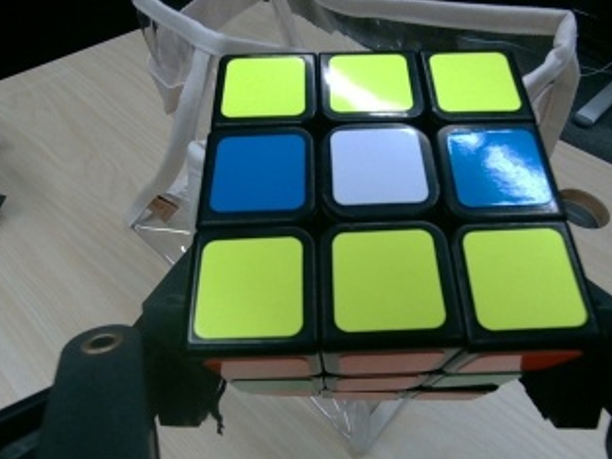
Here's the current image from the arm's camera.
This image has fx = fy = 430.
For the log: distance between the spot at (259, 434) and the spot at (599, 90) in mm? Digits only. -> 1927
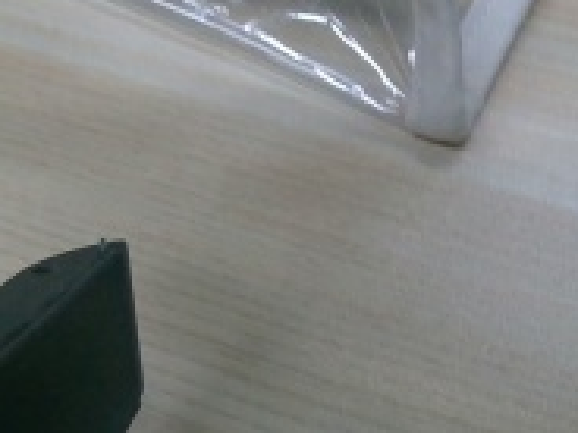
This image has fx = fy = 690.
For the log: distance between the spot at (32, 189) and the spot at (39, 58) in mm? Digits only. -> 30
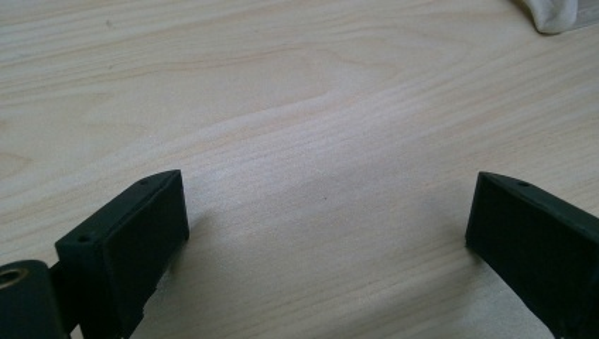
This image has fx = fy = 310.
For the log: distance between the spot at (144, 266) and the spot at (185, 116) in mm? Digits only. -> 70
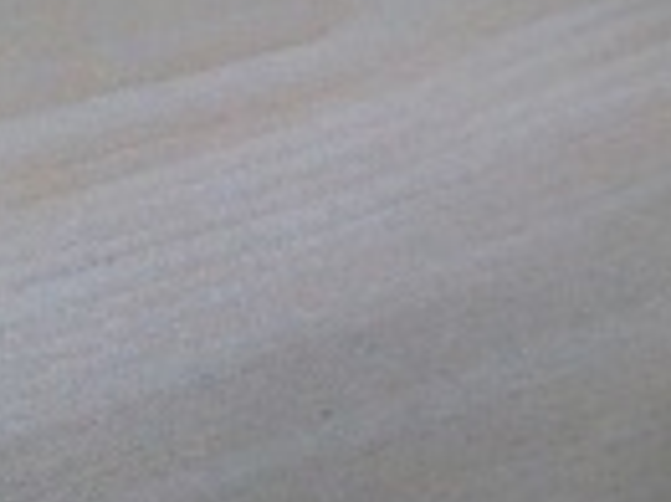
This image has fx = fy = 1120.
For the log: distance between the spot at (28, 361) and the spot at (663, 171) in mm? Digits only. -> 71
